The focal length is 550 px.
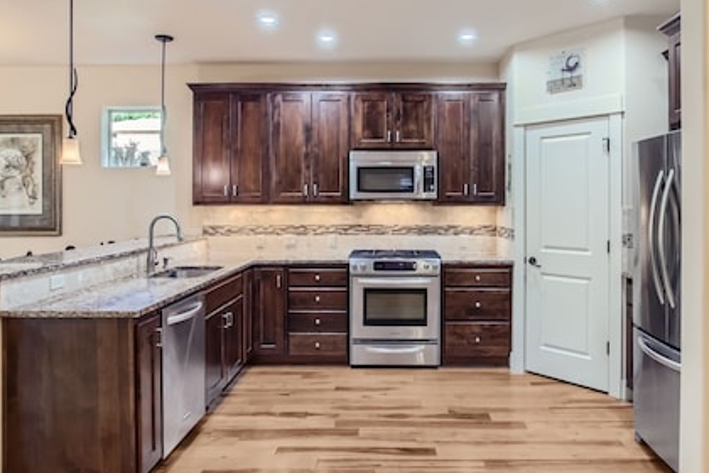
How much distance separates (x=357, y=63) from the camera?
5308mm

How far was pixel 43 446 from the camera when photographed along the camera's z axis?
8.86 feet

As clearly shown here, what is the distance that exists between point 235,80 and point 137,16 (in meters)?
1.41

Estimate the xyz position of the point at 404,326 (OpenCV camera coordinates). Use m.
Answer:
(0.44, 0.78, 4.84)

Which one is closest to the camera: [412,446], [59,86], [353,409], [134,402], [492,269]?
[134,402]

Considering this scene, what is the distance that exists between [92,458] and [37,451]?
0.84 feet

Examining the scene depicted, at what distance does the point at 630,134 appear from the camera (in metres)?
3.92

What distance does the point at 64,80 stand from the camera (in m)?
5.66

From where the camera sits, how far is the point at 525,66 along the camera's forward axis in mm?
4545

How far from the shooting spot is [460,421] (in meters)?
3.60

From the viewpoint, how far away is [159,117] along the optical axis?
5640 millimetres

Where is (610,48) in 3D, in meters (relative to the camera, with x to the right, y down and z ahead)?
(1.91, -1.41, 3.98)

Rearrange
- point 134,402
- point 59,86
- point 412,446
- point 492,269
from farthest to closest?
point 59,86 > point 492,269 > point 412,446 > point 134,402

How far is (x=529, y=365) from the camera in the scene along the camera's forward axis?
464 centimetres

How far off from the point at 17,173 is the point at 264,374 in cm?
329

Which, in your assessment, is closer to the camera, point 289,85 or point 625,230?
point 625,230

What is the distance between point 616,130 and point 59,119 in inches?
204

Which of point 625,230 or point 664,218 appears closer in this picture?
point 664,218

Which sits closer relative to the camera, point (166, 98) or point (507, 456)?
point (507, 456)

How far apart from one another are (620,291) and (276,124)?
328cm

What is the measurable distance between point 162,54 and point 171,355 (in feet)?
10.5

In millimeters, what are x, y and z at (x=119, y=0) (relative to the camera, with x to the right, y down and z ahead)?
(-1571, -1582, 3762)

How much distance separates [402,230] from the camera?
17.9 feet
